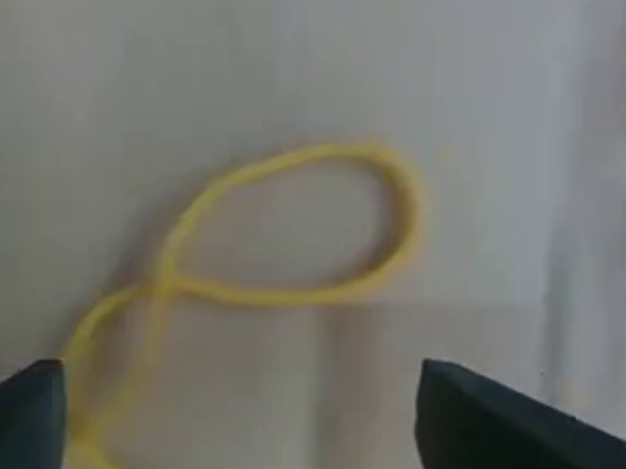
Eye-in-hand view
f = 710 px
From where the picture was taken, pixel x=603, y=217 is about 142mm away.
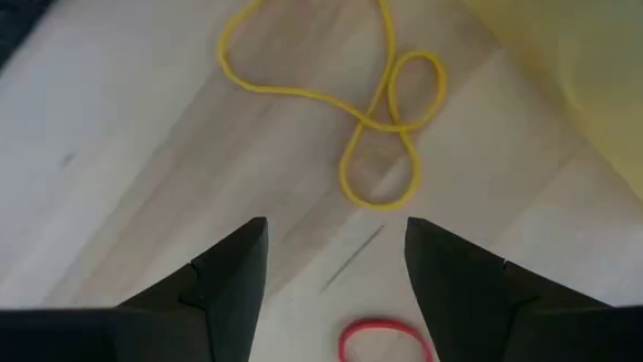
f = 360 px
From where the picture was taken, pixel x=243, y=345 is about 81mm away.
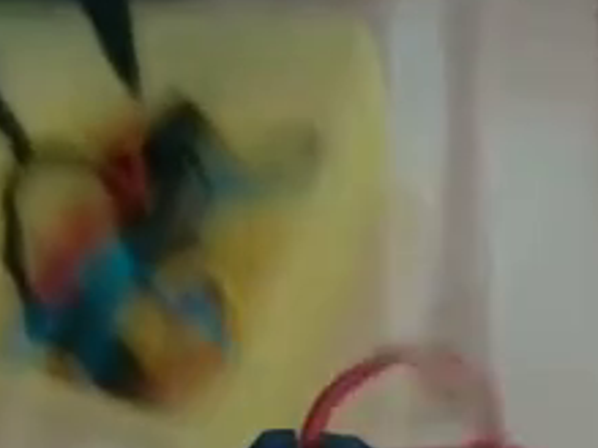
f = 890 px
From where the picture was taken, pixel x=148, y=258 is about 418mm away.
